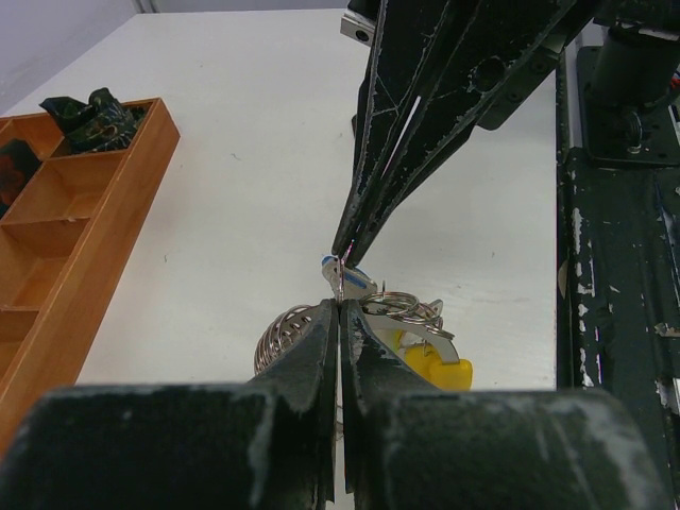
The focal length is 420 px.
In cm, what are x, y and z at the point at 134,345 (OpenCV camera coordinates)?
(-15.5, 6.7, 30.0)

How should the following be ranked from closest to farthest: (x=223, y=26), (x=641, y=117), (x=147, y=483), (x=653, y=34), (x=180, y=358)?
(x=147, y=483), (x=180, y=358), (x=653, y=34), (x=641, y=117), (x=223, y=26)

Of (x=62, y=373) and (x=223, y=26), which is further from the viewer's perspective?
(x=223, y=26)

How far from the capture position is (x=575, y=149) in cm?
36.5

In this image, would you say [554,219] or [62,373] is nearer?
[62,373]

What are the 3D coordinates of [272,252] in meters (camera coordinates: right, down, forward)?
(-0.060, -0.002, 0.339)

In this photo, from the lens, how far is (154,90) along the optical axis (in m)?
0.549

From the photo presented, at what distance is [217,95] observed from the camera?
0.518m

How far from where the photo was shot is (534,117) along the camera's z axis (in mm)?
407

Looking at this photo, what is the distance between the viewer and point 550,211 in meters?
0.327

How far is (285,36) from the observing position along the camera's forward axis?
0.603 metres

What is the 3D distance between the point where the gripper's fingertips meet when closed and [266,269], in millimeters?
190

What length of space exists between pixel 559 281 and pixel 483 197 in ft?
0.313

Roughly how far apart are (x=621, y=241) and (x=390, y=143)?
9.86 inches

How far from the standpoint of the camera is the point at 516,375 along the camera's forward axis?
25.0 cm

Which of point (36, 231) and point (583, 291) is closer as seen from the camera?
point (583, 291)

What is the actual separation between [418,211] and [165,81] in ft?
1.405

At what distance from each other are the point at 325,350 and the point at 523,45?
0.092 metres

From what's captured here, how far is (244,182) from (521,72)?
0.306m

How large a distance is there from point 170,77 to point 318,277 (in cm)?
42.6

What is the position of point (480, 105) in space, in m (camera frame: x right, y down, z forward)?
(0.039, -0.043, 0.119)

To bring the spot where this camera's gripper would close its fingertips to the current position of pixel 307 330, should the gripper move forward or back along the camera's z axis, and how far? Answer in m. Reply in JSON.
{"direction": "back", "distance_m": 0.038}

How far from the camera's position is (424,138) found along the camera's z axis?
0.127 meters

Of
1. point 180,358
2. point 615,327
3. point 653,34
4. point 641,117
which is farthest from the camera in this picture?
point 641,117

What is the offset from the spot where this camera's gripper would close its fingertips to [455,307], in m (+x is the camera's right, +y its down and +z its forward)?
(0.077, 0.017, 0.136)

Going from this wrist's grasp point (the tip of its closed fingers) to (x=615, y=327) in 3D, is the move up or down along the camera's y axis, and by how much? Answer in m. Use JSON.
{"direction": "down", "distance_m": 0.027}

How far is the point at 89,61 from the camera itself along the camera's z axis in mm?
646
